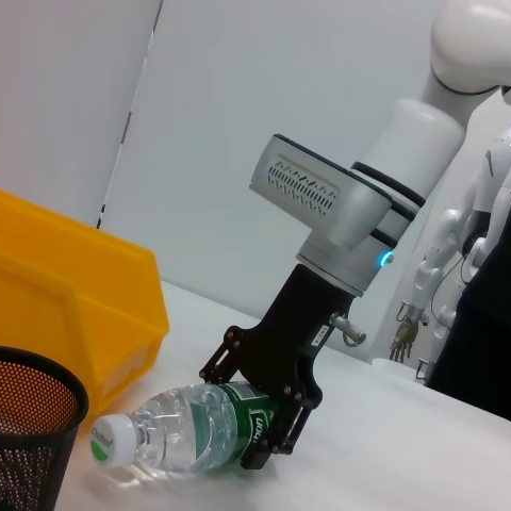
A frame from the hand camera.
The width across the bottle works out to 5.2 cm.
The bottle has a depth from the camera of 42.5 cm.
